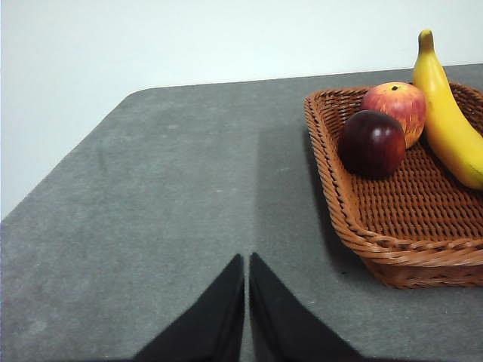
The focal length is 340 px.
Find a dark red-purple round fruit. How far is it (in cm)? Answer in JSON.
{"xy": [371, 144], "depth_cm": 32.3}
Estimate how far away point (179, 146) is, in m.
0.478
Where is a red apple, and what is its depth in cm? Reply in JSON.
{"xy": [399, 105], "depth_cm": 35.2}
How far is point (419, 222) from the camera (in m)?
0.291
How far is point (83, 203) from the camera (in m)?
0.380
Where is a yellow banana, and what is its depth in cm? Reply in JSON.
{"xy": [447, 121], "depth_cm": 35.0}
